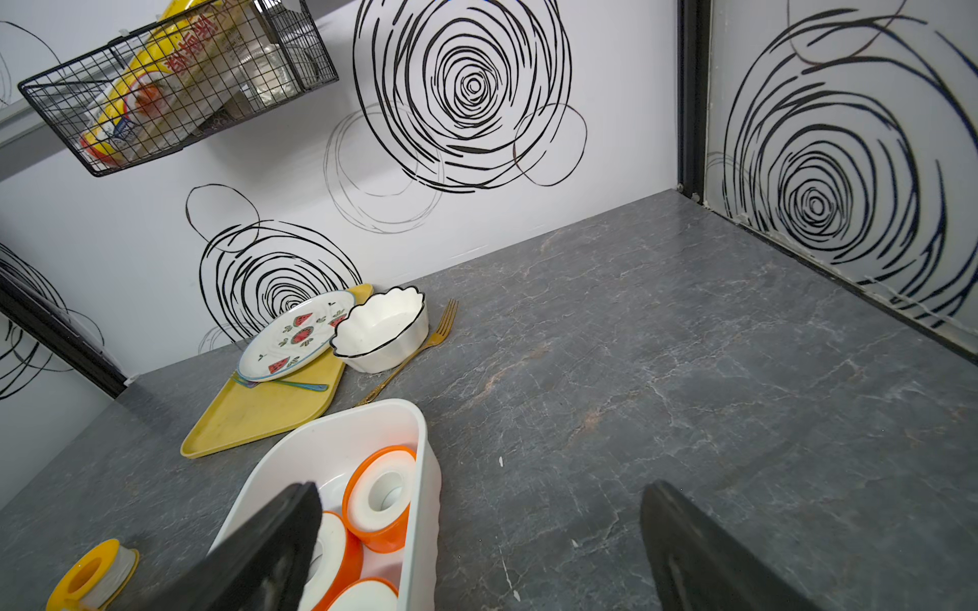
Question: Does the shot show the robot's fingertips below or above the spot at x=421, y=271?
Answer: below

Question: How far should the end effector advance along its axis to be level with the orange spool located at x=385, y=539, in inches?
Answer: 3.6 in

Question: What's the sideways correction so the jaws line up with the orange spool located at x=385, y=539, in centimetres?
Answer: left 7.2 cm

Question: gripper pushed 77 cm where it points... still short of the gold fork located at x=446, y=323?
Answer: no

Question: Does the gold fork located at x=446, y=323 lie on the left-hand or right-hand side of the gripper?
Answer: left

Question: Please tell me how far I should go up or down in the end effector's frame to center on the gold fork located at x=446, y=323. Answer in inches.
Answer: down 5.8 in

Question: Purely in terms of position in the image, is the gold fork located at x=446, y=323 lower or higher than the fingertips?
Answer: higher

